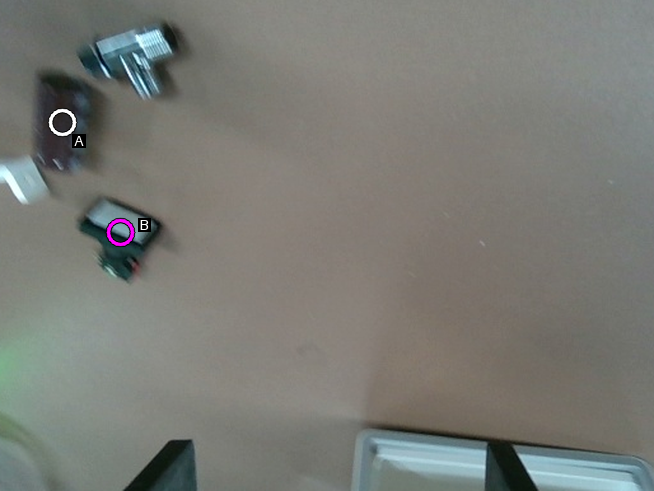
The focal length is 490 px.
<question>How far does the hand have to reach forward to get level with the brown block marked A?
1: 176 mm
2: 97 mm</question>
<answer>1</answer>
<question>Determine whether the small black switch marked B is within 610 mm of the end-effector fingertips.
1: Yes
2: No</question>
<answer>1</answer>
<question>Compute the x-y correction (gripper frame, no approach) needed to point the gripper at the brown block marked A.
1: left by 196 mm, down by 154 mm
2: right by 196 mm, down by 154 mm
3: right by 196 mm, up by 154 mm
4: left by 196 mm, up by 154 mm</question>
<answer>4</answer>
